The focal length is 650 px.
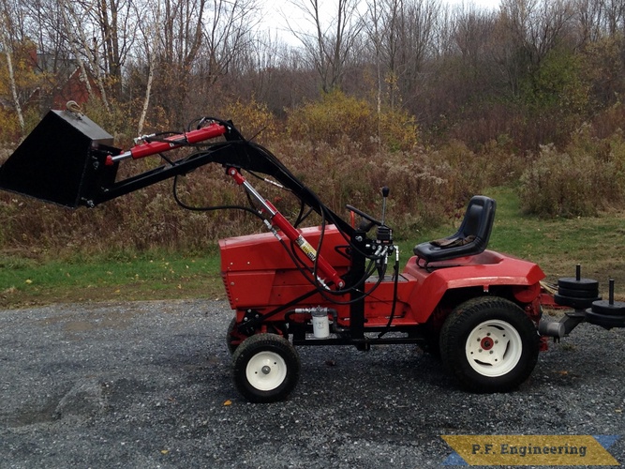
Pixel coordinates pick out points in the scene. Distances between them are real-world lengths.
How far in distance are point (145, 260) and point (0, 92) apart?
19.0m

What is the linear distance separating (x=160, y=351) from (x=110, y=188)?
218 cm

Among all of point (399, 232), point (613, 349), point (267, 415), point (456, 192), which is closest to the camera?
point (267, 415)

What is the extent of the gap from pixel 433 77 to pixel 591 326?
1277 inches

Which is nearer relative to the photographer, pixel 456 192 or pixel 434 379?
pixel 434 379

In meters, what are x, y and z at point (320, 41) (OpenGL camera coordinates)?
(0.40, 9.19, -31.12)

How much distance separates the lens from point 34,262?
11.8m

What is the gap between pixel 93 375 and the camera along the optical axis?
5902 millimetres

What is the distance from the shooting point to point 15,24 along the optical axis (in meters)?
26.3

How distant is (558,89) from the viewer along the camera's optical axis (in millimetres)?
32344

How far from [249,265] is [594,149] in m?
16.5

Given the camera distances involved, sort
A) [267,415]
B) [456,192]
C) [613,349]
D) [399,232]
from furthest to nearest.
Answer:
[456,192]
[399,232]
[613,349]
[267,415]

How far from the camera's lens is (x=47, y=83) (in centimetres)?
2761

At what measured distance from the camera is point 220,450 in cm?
432

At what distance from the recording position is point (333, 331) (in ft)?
17.9

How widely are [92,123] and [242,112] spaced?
17.1 meters

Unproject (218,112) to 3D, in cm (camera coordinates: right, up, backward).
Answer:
(-309, 403, -2150)

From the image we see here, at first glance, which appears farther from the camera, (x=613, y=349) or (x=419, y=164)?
(x=419, y=164)

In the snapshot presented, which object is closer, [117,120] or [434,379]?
[434,379]

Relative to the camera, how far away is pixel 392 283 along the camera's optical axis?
559 cm

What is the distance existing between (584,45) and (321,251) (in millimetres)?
34675

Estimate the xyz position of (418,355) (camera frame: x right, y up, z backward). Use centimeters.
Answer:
(103, -117, -634)

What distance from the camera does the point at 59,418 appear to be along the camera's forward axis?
4930 mm
